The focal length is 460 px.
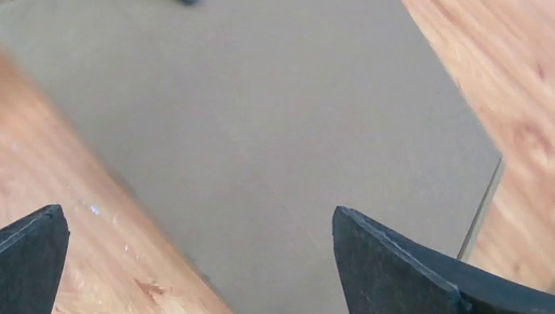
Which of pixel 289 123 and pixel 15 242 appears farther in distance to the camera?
pixel 289 123

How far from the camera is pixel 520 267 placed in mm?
436

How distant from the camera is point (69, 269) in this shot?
324mm

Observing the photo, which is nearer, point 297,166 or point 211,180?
point 211,180

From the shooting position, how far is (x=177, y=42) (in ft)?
0.667

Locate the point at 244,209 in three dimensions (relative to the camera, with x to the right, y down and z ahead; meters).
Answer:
(-0.016, 0.025, 0.216)

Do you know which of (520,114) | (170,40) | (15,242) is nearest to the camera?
(15,242)

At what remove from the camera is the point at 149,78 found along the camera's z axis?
0.192m

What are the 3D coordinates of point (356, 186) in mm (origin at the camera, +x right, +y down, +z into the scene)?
(41, 16, 258)

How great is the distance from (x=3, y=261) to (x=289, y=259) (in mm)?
152

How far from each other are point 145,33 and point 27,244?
0.114 metres

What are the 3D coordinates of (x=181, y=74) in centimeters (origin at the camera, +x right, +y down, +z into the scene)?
(-4.3, -3.6, 20.2)

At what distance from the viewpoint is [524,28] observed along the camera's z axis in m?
0.506

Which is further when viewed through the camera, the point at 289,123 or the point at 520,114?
the point at 520,114

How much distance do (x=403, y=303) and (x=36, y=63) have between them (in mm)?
146

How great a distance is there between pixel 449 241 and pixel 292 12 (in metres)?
0.174

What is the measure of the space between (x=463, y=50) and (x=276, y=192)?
1.081 ft

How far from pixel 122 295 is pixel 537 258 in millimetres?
358

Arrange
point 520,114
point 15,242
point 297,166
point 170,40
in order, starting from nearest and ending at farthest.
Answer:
point 15,242 < point 170,40 < point 297,166 < point 520,114

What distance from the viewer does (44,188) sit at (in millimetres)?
332

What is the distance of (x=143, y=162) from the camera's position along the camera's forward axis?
188 mm

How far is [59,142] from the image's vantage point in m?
0.344

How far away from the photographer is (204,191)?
205 mm
